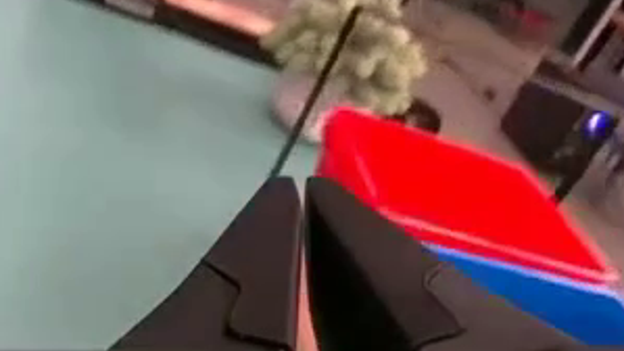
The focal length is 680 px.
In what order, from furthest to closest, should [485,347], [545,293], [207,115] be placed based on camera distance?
1. [207,115]
2. [545,293]
3. [485,347]

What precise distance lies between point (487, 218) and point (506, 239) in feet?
0.072

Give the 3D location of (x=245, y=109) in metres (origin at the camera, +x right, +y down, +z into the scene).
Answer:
(-0.062, -0.061, 0.623)

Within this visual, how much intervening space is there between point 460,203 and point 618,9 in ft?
11.848

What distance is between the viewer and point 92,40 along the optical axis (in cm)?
59.2

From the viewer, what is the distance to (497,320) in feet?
0.219

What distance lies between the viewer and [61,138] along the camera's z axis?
0.449 meters

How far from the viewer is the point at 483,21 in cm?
407.5

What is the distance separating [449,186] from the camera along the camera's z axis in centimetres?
45.8

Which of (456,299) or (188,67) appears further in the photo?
(188,67)

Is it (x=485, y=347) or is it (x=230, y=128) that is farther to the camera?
(x=230, y=128)

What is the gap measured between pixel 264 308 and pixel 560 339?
26 millimetres

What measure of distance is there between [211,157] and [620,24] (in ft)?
11.685

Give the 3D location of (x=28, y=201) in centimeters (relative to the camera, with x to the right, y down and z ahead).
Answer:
(-16.4, 1.5, 38.4)

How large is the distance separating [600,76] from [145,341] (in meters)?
3.695

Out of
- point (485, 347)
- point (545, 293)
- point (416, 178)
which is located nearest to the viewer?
point (485, 347)

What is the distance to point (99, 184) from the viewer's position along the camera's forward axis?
1.408 ft

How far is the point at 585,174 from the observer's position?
3435 mm

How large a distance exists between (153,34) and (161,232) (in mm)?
314

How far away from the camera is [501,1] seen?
402.2 cm

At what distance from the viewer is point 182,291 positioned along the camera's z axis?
0.070 metres

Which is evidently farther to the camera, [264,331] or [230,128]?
[230,128]

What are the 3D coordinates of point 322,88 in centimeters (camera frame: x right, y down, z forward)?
(0.7, -7.1, 55.0)
